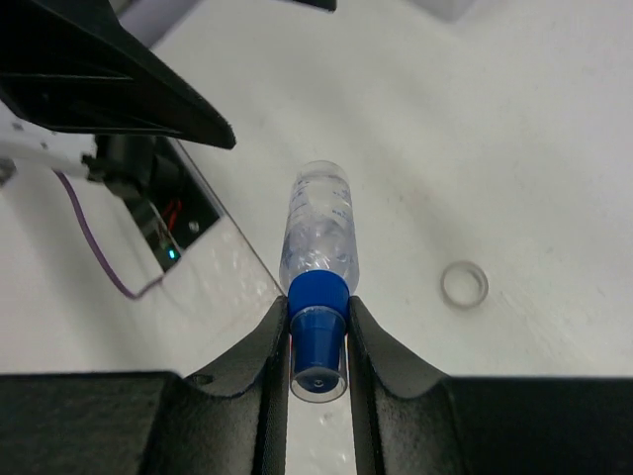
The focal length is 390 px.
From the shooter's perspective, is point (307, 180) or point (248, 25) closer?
point (307, 180)

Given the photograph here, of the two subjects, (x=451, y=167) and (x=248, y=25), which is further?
(x=248, y=25)

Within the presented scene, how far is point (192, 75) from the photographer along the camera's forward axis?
0.61m

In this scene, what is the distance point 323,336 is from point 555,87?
0.47 meters

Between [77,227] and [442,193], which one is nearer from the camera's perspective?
[442,193]

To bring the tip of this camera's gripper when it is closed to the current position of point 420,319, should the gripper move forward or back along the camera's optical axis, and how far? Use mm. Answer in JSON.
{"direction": "forward", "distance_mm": 292}

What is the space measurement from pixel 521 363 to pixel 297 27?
1.753 feet

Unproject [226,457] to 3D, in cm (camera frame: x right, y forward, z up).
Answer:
(-1.2, 4.8, -2.7)

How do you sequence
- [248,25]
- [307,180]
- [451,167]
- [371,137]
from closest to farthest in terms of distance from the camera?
[307,180] → [451,167] → [371,137] → [248,25]

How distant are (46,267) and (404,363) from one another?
713 millimetres

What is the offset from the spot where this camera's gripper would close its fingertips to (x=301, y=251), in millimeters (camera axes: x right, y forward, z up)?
(-8, 5, 15)

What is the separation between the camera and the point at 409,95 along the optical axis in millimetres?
497

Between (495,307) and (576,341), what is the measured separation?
8.3cm

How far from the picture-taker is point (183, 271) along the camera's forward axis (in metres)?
0.54

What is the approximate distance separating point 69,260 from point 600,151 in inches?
29.16

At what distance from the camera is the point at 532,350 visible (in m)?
0.40

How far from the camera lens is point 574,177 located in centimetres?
42.2

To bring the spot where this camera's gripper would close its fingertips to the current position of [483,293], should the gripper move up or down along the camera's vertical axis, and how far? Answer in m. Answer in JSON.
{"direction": "down", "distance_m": 0.037}

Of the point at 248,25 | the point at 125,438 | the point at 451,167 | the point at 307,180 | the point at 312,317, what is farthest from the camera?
the point at 248,25

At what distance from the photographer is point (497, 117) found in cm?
45.9

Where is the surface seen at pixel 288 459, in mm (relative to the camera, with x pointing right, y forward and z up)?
(-8, 86, -48)

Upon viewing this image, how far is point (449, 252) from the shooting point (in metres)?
0.45

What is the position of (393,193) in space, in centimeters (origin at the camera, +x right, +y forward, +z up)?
(8.5, 47.9, 6.2)

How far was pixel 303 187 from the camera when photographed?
0.19 m

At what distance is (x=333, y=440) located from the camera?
0.44 metres

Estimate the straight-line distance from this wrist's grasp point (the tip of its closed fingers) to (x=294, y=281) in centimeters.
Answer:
1.3

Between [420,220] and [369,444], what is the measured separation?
0.42 meters
